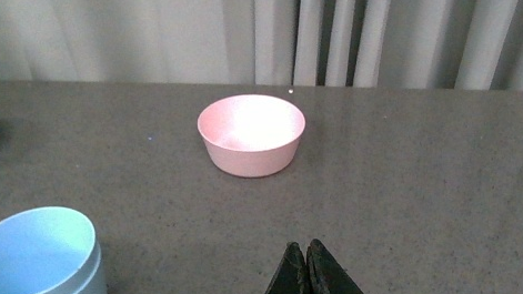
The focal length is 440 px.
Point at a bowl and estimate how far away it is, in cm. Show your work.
Location: (251, 132)
Endpoints: (202, 135), (300, 135)
Size in pixels = 300 − 202 = 98 px
True size ≈ 11.1 cm
Depth = focal length × true size ÷ size in pixels = 440 × 11.1 ÷ 98 = 49.8 cm
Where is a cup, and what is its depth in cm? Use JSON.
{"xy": [31, 271], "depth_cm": 31.3}
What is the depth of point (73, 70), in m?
0.688
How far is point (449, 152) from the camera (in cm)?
53.5
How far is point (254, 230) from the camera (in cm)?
42.1
